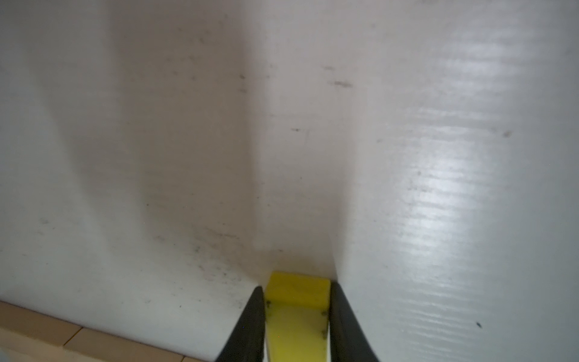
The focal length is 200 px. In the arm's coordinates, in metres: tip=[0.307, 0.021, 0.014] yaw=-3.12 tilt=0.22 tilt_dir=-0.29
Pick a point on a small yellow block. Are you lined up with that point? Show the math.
Small yellow block: pixel (298, 290)
Where the gripper would land: (294, 293)
Error right in the picture ≈ 0.003 m
Error up in the picture ≈ 0.007 m
Picture right, in the arm's axes = (cos(yaw), sin(yaw)) = (cos(-3.12), sin(-3.12)) = (-1.000, -0.022)
Picture up, in the arm's axes = (-sin(yaw), cos(yaw)) = (0.022, -1.000)
Move = error right · picture right + error up · picture up = 0.003 · (-1.000, -0.022) + 0.007 · (0.022, -1.000) = (-0.003, -0.007) m
Target = tip + move = (0.307, 0.021) + (-0.003, -0.007) = (0.304, 0.014) m
Length of the move = √((-0.003)² + (-0.007)²) = 0.008 m
Lined up (within 0.02 m)? 0.008 < 0.02, so yes
